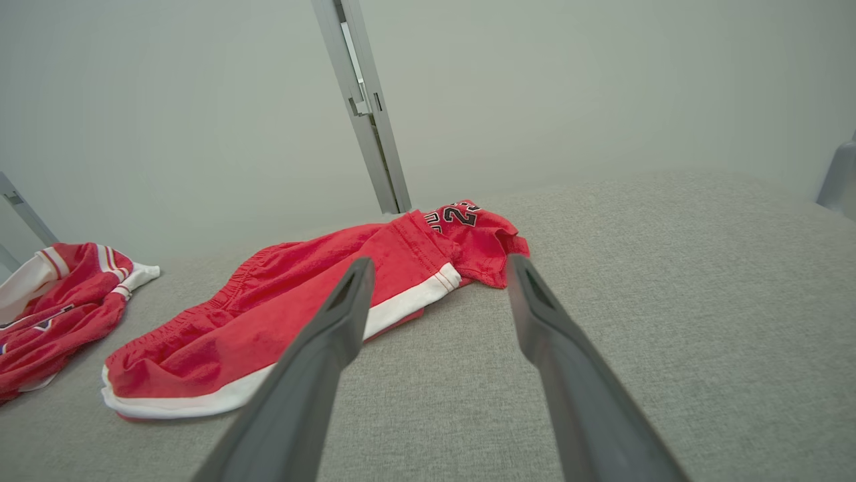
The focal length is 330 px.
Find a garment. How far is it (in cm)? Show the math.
Position in the image: (188, 372)
Endpoints: (103, 395), (499, 215)
Apparent span = sqrt((499 - 103)^2 + (395 - 215)^2) = 435 px
Actual span: about 34.3 cm
Depth = focal length * actual span / apparent span = 330 * 34.3 / 435 = 26.0 cm
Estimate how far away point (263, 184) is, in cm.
78.7
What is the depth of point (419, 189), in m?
0.771
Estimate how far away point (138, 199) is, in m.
0.830
